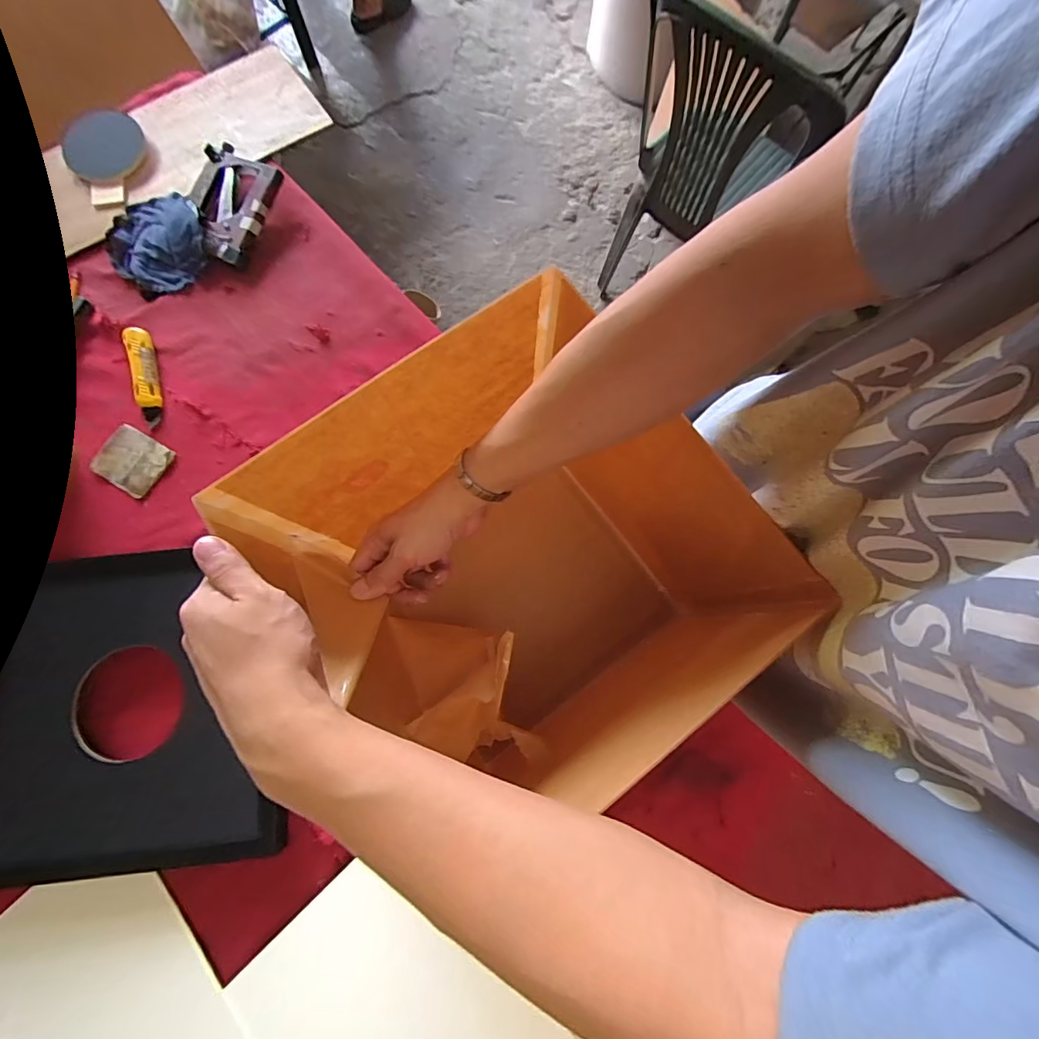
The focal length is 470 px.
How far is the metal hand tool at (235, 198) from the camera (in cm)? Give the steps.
Edge pixels: (256, 160), (213, 258)
Actual size across the view: about 16.3 cm
Size in the image = sqrt((256 - 213)^2 + (258 - 160)^2) = 107 px
Depth = focal length * actual size / size in the image = 470 * 16.3 / 107 = 71.6 cm
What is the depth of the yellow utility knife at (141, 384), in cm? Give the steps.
Edge pixels: (135, 326), (155, 427)
Actual size across the view: about 14.3 cm
Size in the image = sqrt((155 - 135)^2 + (427 - 326)^2) = 103 px
Depth = focal length * actual size / size in the image = 470 * 14.3 / 103 = 65.3 cm
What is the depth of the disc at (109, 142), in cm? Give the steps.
Edge pixels: (60, 147), (147, 147)
Actual size across the view: about 13.6 cm
Size in the image = 147 - 60 = 87 px
Depth = focal length * actual size / size in the image = 470 * 13.6 / 87 = 73.5 cm
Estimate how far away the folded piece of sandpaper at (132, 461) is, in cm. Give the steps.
Edge pixels: (104, 442), (160, 480)
Actual size across the view: about 9.1 cm
Size in the image = sqrt((160 - 104)^2 + (480 - 442)^2) = 68 px
Depth = focal length * actual size / size in the image = 470 * 9.1 / 68 = 62.9 cm
